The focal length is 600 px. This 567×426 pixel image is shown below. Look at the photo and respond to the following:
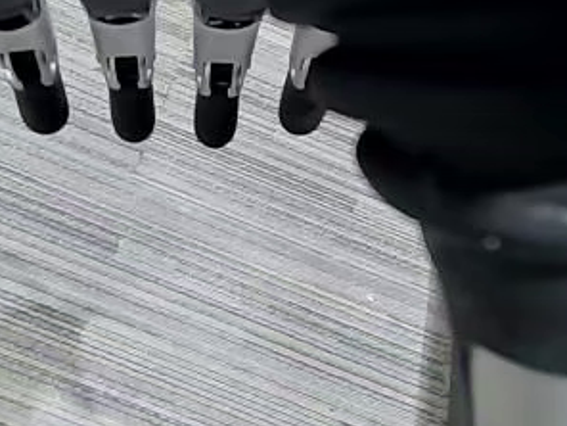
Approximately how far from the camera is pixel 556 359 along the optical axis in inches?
2.57

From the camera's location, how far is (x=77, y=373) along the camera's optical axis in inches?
23.50

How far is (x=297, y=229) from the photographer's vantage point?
0.785 metres

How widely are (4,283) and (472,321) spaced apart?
626mm

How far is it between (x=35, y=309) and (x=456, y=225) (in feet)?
2.035

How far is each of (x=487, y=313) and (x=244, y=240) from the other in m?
0.684

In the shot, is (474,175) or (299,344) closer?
(474,175)

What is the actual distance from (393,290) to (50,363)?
17.19 inches

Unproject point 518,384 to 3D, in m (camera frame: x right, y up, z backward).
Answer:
(0.026, -0.019, -0.071)

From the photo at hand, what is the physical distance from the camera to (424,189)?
0.213 ft

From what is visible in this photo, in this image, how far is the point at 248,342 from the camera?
27.11 inches

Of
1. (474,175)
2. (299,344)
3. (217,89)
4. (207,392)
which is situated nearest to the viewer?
(474,175)

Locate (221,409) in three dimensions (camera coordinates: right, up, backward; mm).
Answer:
(-68, -211, -642)

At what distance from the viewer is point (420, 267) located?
32.90 inches

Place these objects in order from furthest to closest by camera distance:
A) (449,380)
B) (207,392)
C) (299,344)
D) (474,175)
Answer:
(449,380) → (299,344) → (207,392) → (474,175)

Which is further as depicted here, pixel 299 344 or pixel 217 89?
pixel 299 344

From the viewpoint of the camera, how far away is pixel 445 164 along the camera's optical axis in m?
0.062

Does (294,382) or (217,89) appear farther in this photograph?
(294,382)

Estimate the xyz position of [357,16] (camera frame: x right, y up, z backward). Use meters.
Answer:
(0.007, 0.020, -0.063)

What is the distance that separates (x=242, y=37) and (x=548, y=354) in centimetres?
9.2

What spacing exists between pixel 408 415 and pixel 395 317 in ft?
0.388

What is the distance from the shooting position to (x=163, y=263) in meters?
0.690

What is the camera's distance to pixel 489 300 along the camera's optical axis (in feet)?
0.215
